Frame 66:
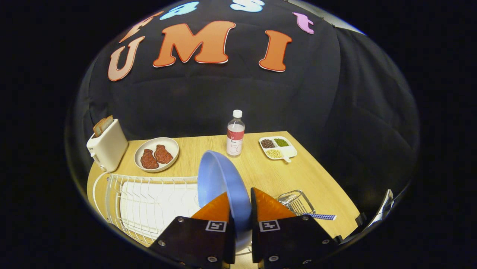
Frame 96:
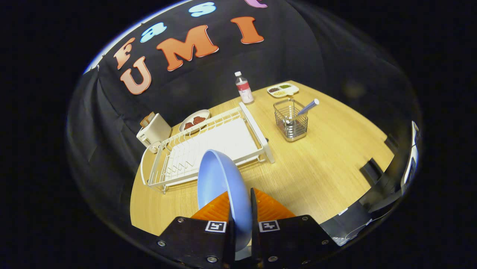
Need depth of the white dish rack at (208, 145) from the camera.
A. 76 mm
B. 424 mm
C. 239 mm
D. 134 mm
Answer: B
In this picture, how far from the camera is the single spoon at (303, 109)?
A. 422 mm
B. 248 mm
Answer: B
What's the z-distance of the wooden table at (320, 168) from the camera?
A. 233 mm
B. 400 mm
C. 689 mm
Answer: A
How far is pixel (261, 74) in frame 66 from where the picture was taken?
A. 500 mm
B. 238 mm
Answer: A
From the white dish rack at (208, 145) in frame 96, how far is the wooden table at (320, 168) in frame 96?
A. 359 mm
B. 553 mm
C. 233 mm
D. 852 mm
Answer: A
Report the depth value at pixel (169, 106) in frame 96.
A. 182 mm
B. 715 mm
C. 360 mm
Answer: B
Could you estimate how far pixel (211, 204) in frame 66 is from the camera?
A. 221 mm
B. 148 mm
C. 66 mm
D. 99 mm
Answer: D
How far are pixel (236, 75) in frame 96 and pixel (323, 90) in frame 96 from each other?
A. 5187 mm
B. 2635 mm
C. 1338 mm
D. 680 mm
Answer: D
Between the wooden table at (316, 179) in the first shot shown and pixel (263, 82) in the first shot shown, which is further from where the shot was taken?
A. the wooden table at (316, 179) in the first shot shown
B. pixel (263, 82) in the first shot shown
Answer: B
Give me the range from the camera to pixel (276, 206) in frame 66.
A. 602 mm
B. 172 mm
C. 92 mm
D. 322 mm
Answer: C
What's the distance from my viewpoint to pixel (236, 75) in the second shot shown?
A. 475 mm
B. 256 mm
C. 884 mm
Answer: A
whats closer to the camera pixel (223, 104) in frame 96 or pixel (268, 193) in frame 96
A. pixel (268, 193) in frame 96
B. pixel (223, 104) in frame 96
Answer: A
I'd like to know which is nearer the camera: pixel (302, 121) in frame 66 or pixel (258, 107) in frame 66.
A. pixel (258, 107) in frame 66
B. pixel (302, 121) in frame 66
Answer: A
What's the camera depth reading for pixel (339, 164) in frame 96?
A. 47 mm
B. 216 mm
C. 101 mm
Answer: B
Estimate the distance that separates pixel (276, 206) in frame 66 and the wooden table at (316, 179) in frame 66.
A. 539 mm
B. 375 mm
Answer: B
